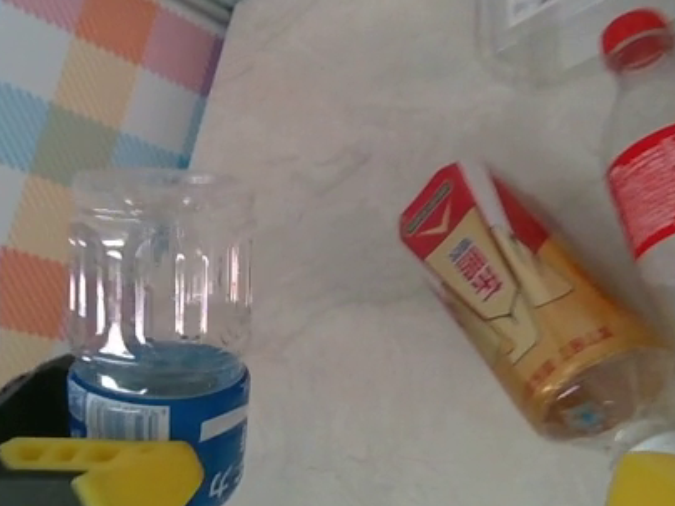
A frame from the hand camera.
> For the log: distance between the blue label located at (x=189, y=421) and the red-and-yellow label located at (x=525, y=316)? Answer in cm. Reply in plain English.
They're about 15.7 centimeters apart.
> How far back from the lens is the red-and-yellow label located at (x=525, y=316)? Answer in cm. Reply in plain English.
About 29.6 centimeters.
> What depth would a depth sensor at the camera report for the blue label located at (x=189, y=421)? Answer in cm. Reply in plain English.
Roughly 21.1 centimeters.
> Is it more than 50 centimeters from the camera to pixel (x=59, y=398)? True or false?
False.
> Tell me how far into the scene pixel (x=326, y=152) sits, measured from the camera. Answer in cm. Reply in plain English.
I'd say 56.0 centimeters.
